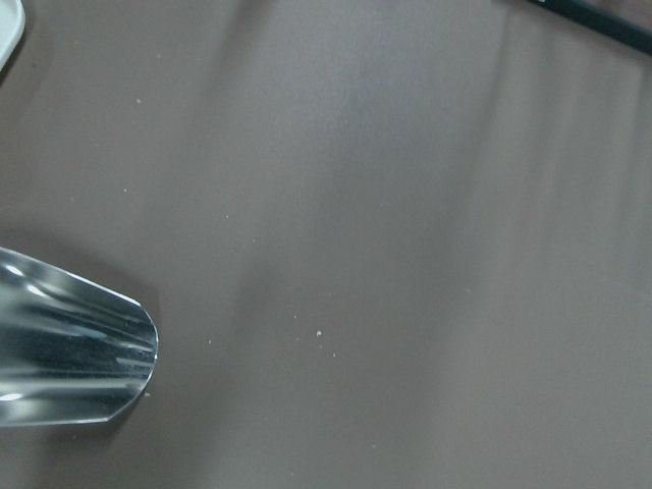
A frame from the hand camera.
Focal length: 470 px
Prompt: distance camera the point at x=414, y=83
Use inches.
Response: 14.2 in

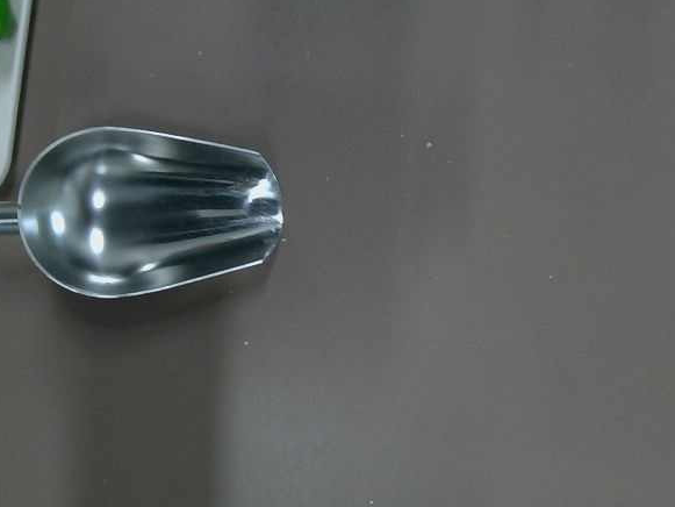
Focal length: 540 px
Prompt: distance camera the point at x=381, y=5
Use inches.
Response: 13.8 in

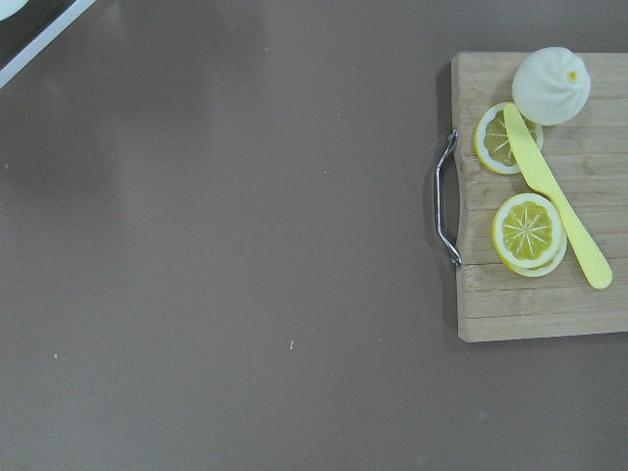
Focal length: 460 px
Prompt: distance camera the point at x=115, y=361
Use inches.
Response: 14.2 in

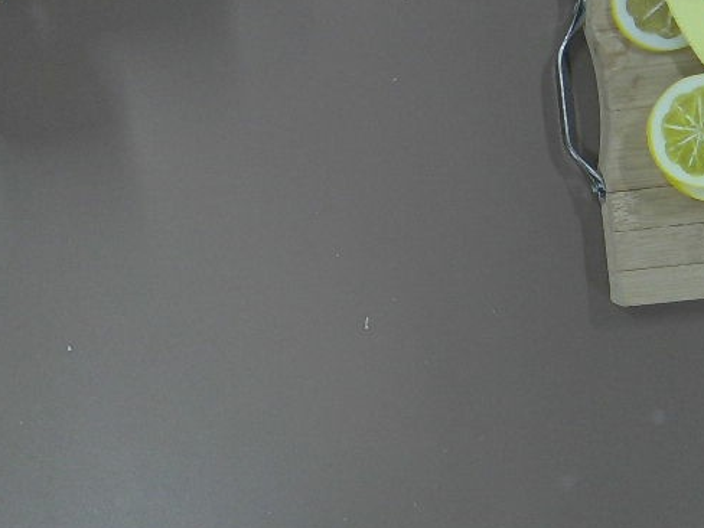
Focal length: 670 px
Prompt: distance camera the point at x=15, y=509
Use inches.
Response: 16.5 in

